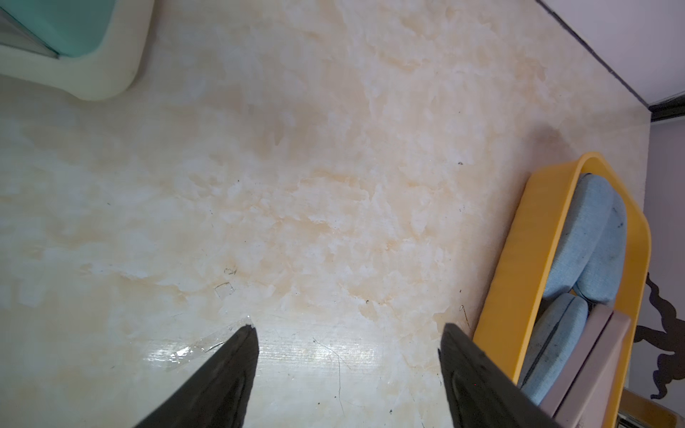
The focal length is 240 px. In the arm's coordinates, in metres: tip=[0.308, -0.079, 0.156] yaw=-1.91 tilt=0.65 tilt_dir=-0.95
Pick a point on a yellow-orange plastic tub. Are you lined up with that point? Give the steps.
Yellow-orange plastic tub: pixel (517, 287)
Where the gripper would land if lowered straight down: (284, 273)
Offset right in the picture: about 0.268 m
Offset up in the picture: about -0.032 m
Picture right, in the arm's axes = (cos(yaw), sin(yaw)) = (cos(-1.91), sin(-1.91)) = (-0.333, -0.943)
Picture up, in the arm's axes = (-sin(yaw), cos(yaw)) = (0.943, -0.333)
Move = offset right * picture right + offset up * picture up = 0.268 * (-0.333, -0.943) + (-0.032) * (0.943, -0.333) = (-0.119, -0.242) m
New position = tip + move = (0.308, -0.079) + (-0.119, -0.242) = (0.189, -0.321) m
Length of the move = sqrt((-0.119)^2 + (-0.242)^2) = 0.270 m
Lined up (within 0.02 m)? 0.270 >= 0.02, so no
